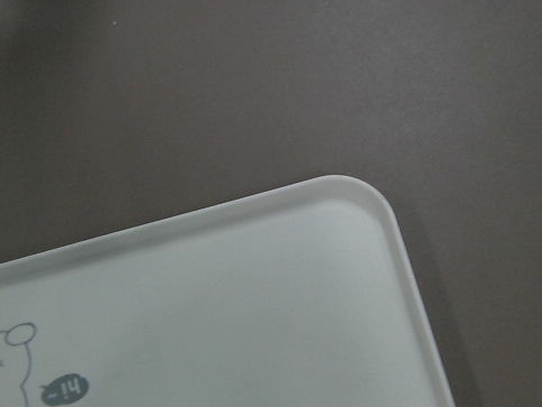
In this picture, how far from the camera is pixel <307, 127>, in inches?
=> Somewhere near 12.7 inches.
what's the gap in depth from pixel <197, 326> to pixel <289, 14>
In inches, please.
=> About 2.4 inches.
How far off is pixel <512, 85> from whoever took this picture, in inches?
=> Somewhere near 12.4 inches.
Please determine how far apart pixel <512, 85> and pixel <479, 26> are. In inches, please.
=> My estimate is 1.8 inches.
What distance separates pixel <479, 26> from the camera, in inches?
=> Estimated at 13.0 inches.
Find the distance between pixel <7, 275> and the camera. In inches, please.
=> Its depth is about 12.4 inches.
